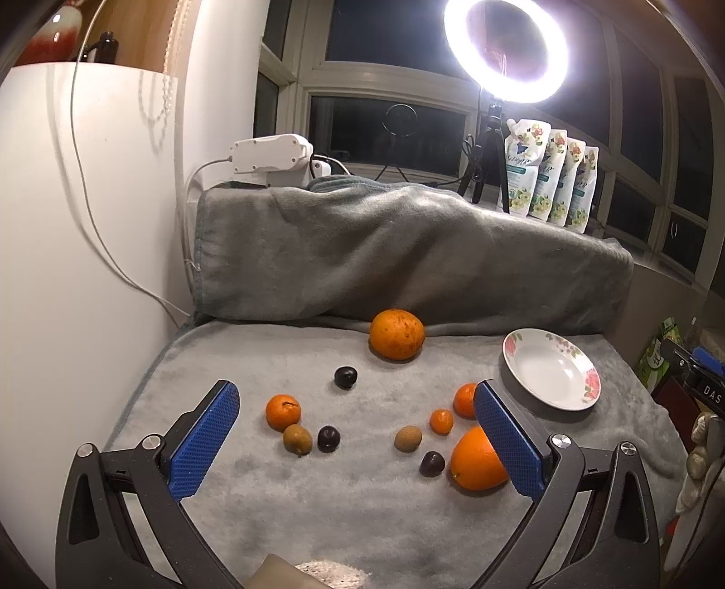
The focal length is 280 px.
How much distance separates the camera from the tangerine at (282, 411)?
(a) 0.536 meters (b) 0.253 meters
b
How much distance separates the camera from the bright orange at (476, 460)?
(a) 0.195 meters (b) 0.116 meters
a
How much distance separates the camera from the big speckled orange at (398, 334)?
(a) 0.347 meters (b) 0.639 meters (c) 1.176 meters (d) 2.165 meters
a
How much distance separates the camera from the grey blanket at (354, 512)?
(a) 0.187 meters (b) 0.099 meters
a
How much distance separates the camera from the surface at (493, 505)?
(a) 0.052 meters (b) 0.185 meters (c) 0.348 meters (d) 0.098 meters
b
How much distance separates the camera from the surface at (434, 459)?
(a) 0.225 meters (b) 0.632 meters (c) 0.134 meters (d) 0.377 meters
a
